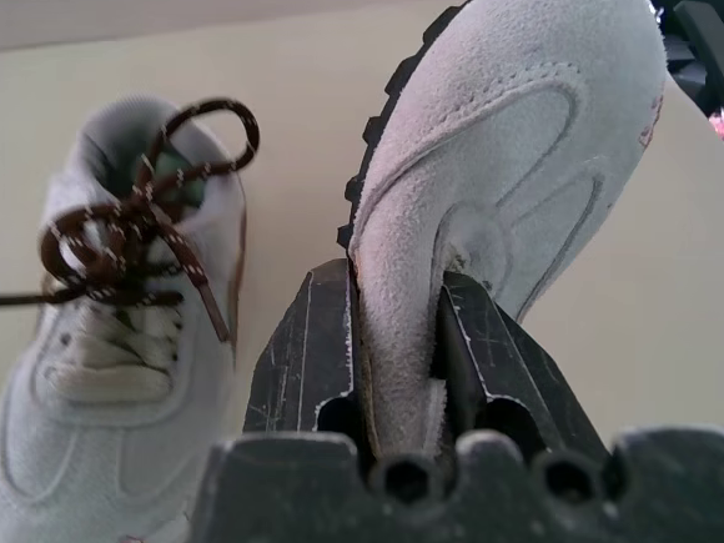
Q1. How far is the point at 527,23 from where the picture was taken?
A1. Maybe 8.2 cm.

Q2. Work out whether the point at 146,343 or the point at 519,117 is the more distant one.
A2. It's the point at 146,343.

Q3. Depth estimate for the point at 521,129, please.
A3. The point at 521,129 sits about 8.9 cm away.

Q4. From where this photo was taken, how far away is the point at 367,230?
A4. 8.5 cm from the camera.

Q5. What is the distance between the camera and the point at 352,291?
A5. Estimated at 8.1 cm.

